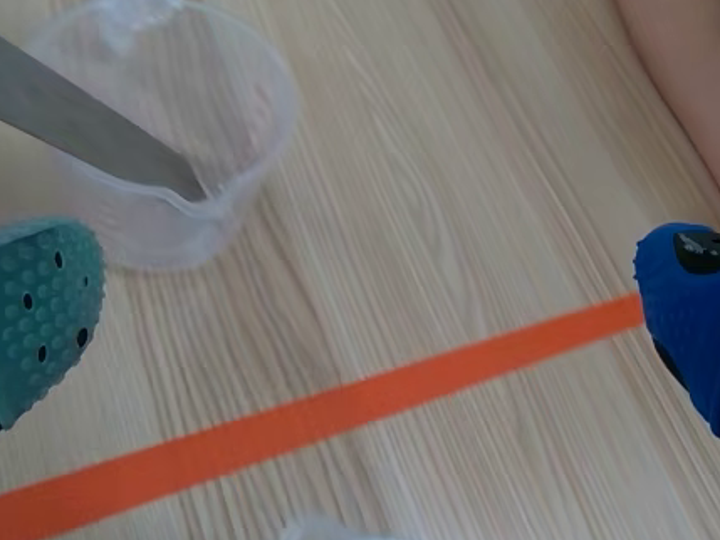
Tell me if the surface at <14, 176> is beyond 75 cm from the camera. nope
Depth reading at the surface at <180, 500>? Its depth is about 26.5 cm.
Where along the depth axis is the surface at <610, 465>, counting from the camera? 33.0 cm, roughly.
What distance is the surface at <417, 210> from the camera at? About 36.5 cm.
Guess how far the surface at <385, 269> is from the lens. The camera is 34.2 cm from the surface at <385, 269>.
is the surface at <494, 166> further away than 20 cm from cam yep
